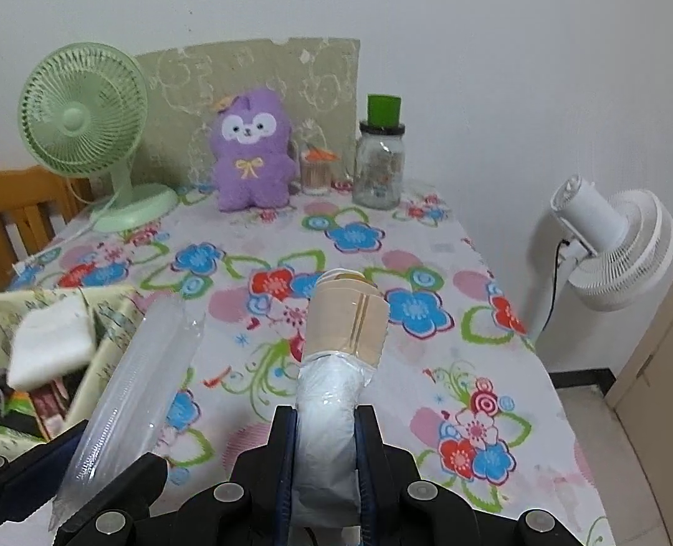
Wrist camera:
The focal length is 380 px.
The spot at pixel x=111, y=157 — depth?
48.6cm

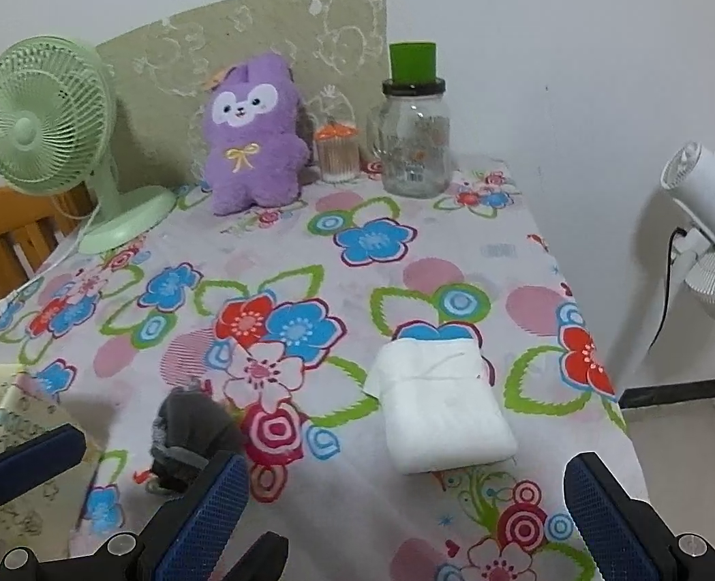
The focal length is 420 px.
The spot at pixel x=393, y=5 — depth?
47.6cm

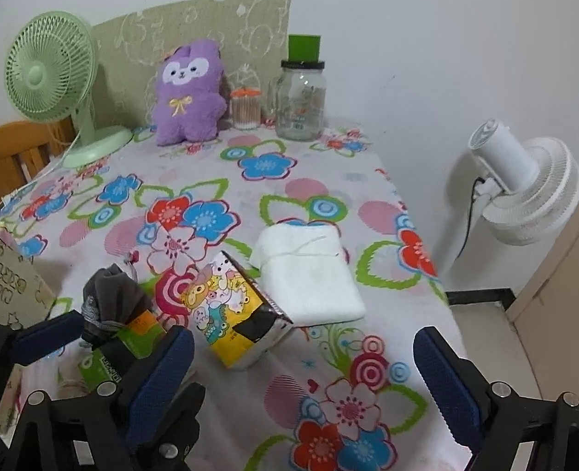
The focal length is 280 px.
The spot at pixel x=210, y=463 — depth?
12.3cm

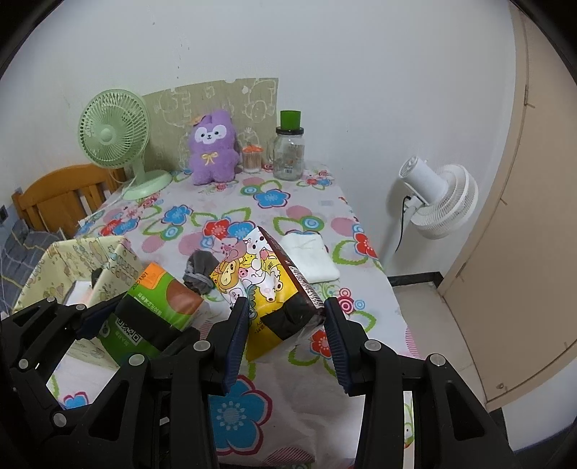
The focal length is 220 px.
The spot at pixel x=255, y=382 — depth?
20.7cm

